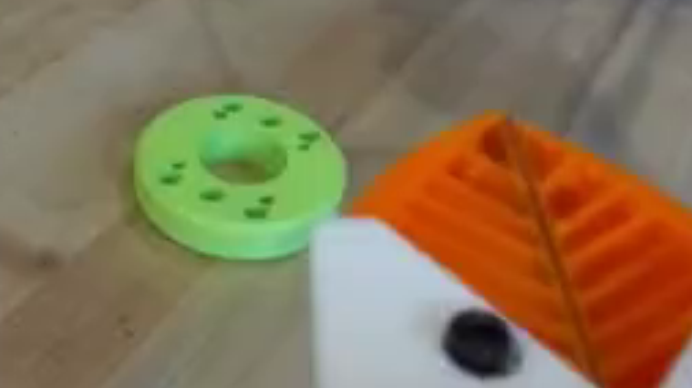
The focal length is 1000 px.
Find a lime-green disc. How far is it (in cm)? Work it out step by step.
Location: (239, 162)
Endpoints: (135, 177), (346, 177)
Span in pixels = 346 - 135 = 211 px
True span: about 8.8 cm
Distance from the camera = focal length * true span / span in pixels = 1000 * 8.8 / 211 = 41.7 cm
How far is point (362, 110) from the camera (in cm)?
49.7
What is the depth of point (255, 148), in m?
0.438
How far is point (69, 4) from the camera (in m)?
0.546
